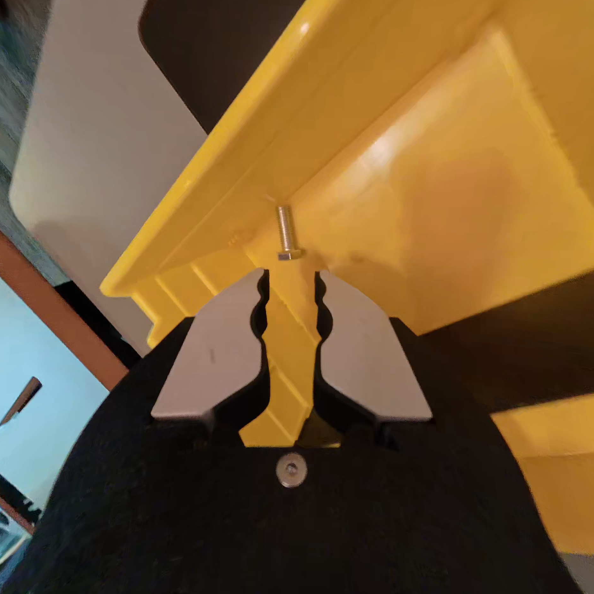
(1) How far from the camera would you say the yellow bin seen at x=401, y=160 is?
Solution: around 14.6 centimeters
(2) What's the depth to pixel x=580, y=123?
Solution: around 10.6 centimeters
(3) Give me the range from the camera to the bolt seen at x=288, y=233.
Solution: around 17.9 centimeters
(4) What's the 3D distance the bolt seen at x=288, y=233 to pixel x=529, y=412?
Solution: around 21.3 centimeters
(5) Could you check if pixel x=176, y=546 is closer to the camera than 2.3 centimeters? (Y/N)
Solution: N
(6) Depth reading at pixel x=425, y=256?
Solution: around 16.3 centimeters
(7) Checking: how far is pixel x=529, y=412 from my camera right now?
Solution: around 18.5 centimeters
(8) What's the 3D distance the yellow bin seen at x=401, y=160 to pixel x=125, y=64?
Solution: around 20.4 centimeters
